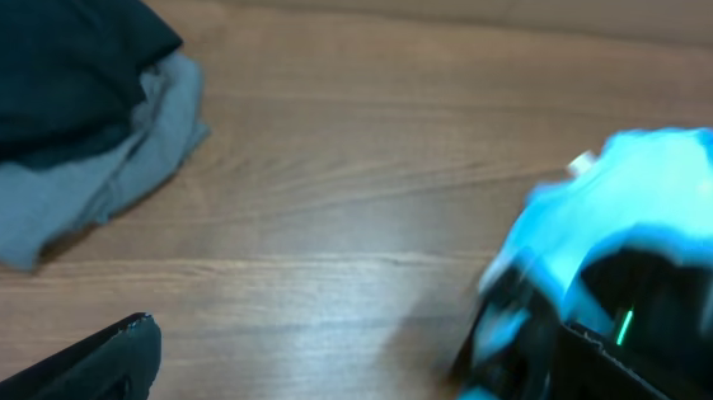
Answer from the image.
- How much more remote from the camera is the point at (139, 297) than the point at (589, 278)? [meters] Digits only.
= 0.183
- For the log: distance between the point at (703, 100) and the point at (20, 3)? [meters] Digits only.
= 0.930
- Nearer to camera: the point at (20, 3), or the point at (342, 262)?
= point at (20, 3)
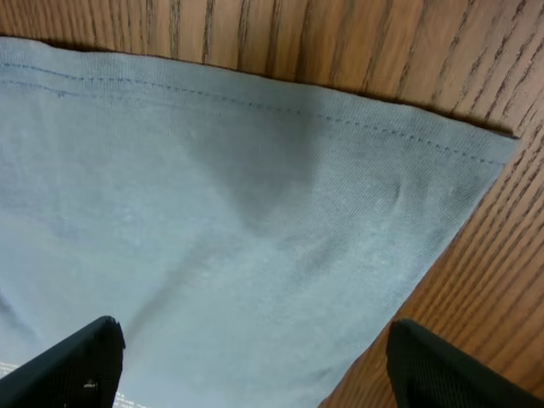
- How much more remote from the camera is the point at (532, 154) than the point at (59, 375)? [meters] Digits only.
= 0.054
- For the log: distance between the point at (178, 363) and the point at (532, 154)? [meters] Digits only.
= 0.209
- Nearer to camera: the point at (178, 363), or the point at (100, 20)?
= point at (100, 20)
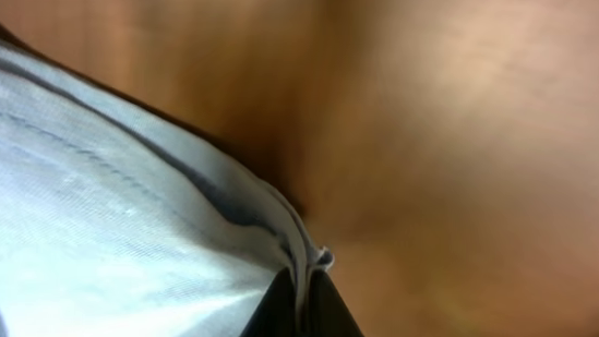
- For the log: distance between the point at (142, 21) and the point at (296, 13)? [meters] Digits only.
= 0.031
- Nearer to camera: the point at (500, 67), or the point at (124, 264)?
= point at (500, 67)
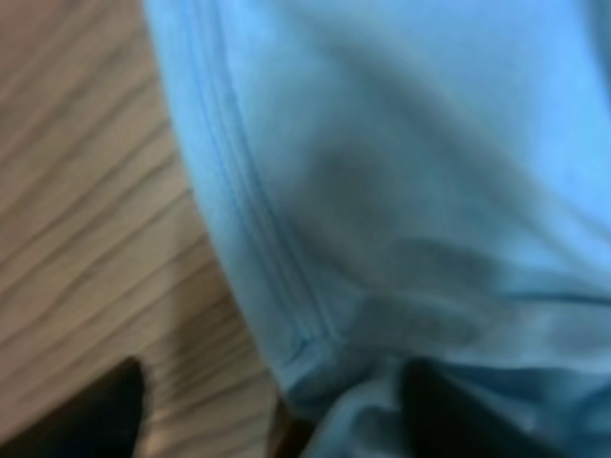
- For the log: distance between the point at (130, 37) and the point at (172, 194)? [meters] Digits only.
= 0.043
